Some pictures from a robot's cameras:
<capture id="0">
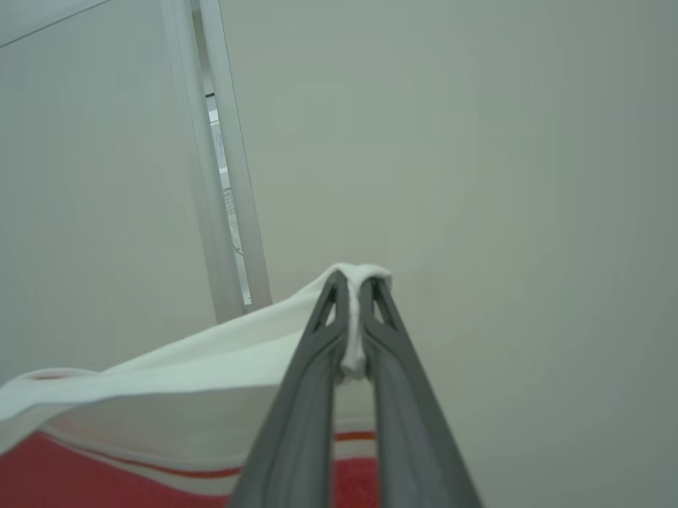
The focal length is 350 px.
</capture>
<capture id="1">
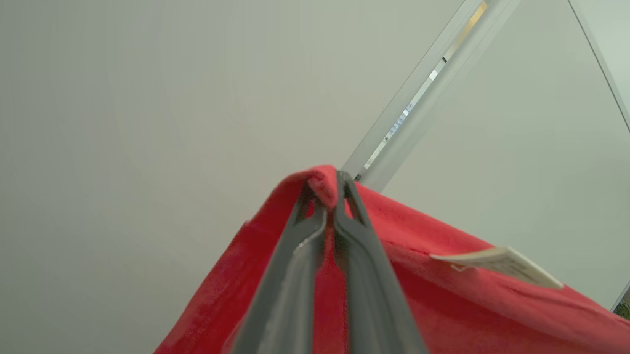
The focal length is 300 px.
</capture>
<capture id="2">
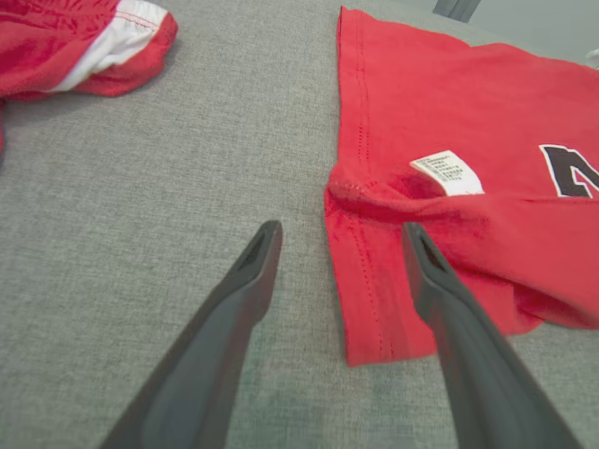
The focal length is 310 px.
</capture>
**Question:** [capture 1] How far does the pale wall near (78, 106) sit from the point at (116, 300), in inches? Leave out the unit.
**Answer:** 9.6

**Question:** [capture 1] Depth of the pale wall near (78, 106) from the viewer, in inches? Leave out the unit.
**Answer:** 12.7

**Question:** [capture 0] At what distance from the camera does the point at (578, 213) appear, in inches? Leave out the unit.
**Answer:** 16.7

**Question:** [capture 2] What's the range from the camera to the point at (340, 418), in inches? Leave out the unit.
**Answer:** 4.6

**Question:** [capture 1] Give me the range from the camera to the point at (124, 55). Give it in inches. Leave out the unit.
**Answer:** 12.8

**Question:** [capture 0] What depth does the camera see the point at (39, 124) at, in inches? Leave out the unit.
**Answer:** 21.9

